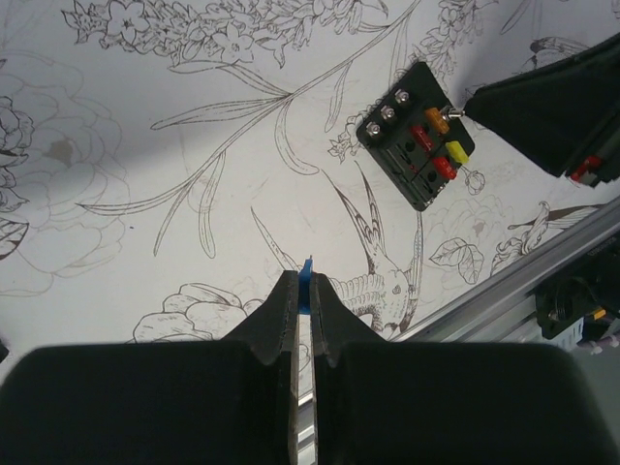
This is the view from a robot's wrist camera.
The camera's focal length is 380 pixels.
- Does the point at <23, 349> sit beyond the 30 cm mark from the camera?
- No
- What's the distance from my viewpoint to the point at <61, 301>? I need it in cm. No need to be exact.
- 21 cm
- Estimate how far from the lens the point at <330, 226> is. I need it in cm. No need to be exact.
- 27 cm
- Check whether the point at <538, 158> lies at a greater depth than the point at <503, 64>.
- No
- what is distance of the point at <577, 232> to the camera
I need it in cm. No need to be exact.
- 39 cm
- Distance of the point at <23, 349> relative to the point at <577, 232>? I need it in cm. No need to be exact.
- 48 cm
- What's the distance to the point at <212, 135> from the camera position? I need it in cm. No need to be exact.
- 22 cm
